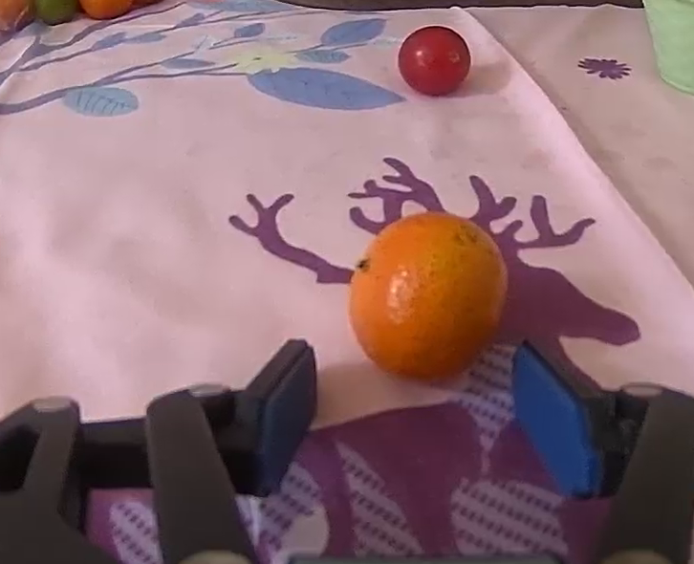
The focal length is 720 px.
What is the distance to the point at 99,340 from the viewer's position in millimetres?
183

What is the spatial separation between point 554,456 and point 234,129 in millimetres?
189

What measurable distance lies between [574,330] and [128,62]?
0.253 meters

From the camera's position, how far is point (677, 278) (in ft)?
0.613

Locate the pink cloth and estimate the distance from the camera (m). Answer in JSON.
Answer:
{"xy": [75, 263], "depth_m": 0.208}

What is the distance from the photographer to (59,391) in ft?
0.553

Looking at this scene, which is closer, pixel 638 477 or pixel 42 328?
pixel 638 477

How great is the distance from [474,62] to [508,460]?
0.693 feet

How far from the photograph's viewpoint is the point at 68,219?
225 millimetres

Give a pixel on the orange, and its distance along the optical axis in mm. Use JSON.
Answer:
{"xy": [428, 296], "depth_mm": 149}

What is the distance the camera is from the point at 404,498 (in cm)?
14.7

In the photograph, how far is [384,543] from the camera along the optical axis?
0.139 m

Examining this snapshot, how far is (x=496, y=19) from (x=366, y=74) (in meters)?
0.101

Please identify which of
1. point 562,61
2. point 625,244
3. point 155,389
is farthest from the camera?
point 562,61

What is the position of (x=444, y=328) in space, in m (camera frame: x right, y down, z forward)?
(0.021, 0.010, 0.151)

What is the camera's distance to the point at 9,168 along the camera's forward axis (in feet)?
0.820

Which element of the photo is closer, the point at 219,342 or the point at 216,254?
the point at 219,342

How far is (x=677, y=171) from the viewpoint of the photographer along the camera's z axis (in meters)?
0.236

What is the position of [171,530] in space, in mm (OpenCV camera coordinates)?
(-19, 26, 70)
